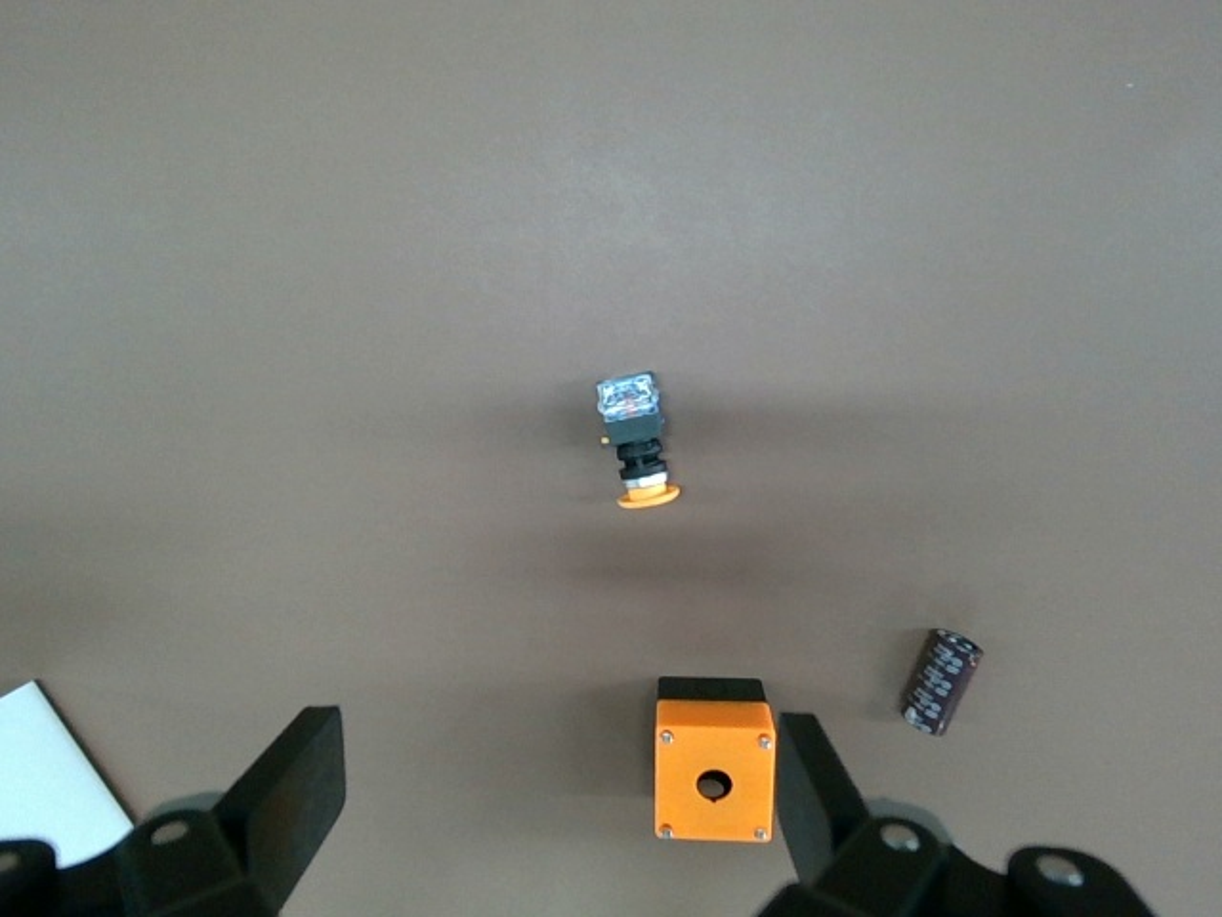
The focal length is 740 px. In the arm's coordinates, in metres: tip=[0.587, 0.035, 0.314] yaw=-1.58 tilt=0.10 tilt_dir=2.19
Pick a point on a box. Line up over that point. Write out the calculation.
Box: pixel (715, 770)
Spot straight below the gripper: (631, 477)
Error right in the image ~ 0.052 m
Error up in the image ~ -0.181 m
Image right, in the arm's axes = (cos(yaw), sin(yaw)) = (cos(-1.58), sin(-1.58)) = (-0.009, -1.000)
Image up, in the arm's axes = (-sin(yaw), cos(yaw)) = (1.000, -0.009)
Move = error right * image right + error up * image up = 0.052 * (-0.009, -1.000) + (-0.181) * (1.000, -0.009) = (-0.181, -0.050) m
Target = tip + move = (0.587, 0.035) + (-0.181, -0.050) = (0.406, -0.015) m
Distance to move = sqrt((-0.181)**2 + (-0.050)**2) = 0.188 m
Lined up already (within 0.02 m)? 0.188 >= 0.02, so no
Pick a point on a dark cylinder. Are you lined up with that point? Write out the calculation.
Dark cylinder: pixel (942, 681)
Spot straight below the gripper: (631, 477)
Error right in the image ~ 0.195 m
Error up in the image ~ -0.132 m
Image right, in the arm's axes = (cos(yaw), sin(yaw)) = (cos(-1.58), sin(-1.58)) = (-0.009, -1.000)
Image up, in the arm's axes = (-sin(yaw), cos(yaw)) = (1.000, -0.009)
Move = error right * image right + error up * image up = 0.195 * (-0.009, -1.000) + (-0.132) * (1.000, -0.009) = (-0.134, -0.194) m
Target = tip + move = (0.587, 0.035) + (-0.134, -0.194) = (0.453, -0.159) m
Distance to move = sqrt((-0.134)**2 + (-0.194)**2) = 0.236 m
Lined up (within 0.02 m)? 0.236 >= 0.02, so no
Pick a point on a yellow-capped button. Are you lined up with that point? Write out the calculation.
Yellow-capped button: pixel (636, 449)
Spot straight below the gripper: (631, 477)
Error right in the image ~ 0.003 m
Error up in the image ~ 0.017 m
Image right, in the arm's axes = (cos(yaw), sin(yaw)) = (cos(-1.58), sin(-1.58)) = (-0.009, -1.000)
Image up, in the arm's axes = (-sin(yaw), cos(yaw)) = (1.000, -0.009)
Move = error right * image right + error up * image up = 0.003 * (-0.009, -1.000) + 0.017 * (1.000, -0.009) = (0.017, -0.003) m
Target = tip + move = (0.587, 0.035) + (0.017, -0.003) = (0.604, 0.032) m
Distance to move = sqrt(0.017**2 + (-0.003)**2) = 0.017 m
Lined up (within 0.02 m)? 0.017 < 0.02, so yes
